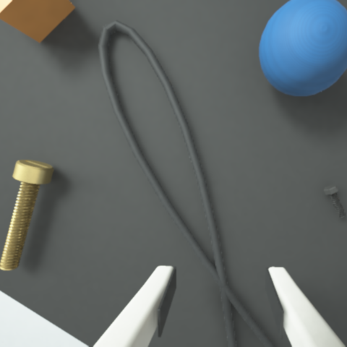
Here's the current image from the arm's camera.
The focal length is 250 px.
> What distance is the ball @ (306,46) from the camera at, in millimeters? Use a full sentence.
Seen from the camera, the ball @ (306,46) lies at a depth of 105 millimeters.
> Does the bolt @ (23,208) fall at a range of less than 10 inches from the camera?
Yes.
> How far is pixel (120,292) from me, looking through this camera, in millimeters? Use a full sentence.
In camera coordinates, pixel (120,292) has a depth of 184 millimeters.
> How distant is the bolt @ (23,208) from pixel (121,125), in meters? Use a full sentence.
In the real scene, pixel (121,125) and the bolt @ (23,208) are separated by 0.08 meters, point to point.
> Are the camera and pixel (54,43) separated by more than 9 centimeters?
Yes.
